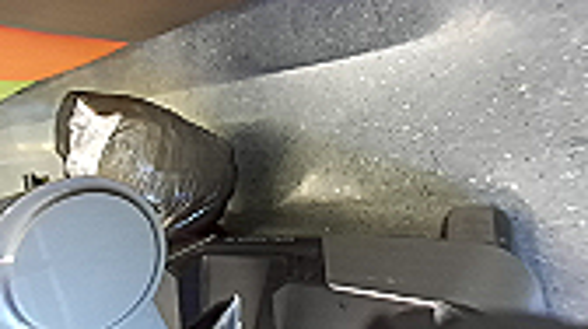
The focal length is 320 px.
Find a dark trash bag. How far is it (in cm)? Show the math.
Position in the image: (162, 155)
Edges: (68, 95), (222, 209)
Size in the image = √((222 - 68)² + (209 - 95)²) = 192 px
True size ≈ 31.5 cm
Depth = focal length × true size / size in the image = 320 × 31.5 / 192 = 52.5 cm
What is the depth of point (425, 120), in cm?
49.3
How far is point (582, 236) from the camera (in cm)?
40.2
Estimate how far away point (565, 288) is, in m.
0.42
